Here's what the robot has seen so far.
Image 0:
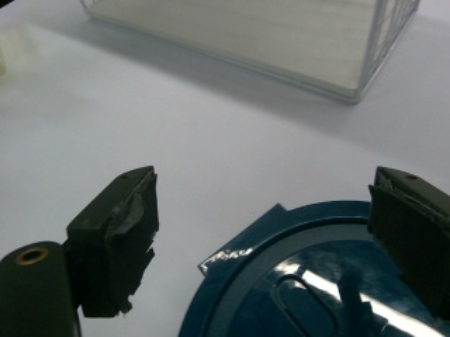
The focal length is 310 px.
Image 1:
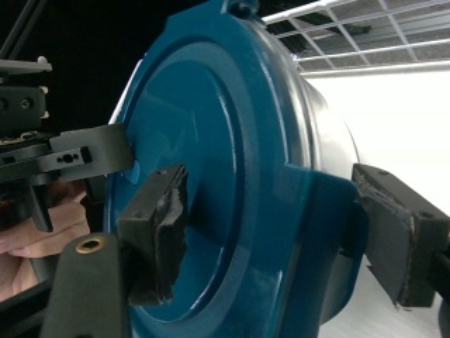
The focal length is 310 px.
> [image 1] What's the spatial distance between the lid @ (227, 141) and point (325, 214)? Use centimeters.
3.4
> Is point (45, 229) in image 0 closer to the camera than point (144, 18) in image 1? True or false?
true
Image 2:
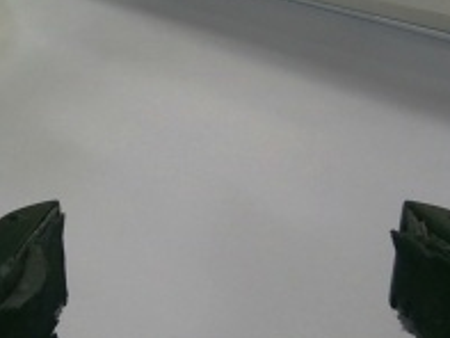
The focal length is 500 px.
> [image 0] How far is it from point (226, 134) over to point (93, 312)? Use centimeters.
21.9
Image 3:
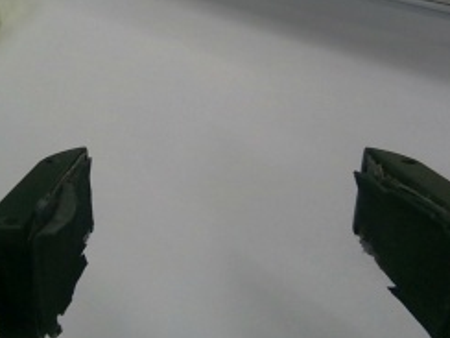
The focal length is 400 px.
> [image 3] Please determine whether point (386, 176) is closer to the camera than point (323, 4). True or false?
true
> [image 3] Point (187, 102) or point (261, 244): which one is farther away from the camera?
point (187, 102)
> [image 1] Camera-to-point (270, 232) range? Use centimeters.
7.0
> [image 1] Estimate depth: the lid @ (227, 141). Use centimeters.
8.6
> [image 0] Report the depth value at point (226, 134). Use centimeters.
27.7
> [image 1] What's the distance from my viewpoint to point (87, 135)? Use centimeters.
15.4
